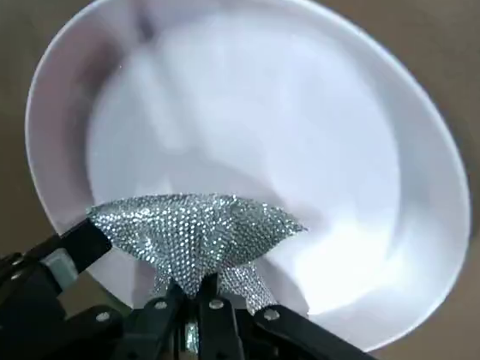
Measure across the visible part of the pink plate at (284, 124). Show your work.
Actual size ≈ 16.4 cm
Edge pixels: (40, 61), (469, 226)
Apparent size = sqrt((469 - 40)^2 + (226 - 61)^2) = 460 px
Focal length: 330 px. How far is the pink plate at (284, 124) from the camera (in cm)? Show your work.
Depth = focal length * actual size / apparent size = 330 * 16.4 / 460 = 11.8 cm
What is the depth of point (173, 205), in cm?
12.4
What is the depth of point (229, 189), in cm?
15.6
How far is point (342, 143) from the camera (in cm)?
12.5
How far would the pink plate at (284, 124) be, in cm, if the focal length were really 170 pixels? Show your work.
Depth = focal length * actual size / apparent size = 170 * 16.4 / 460 = 6.1 cm
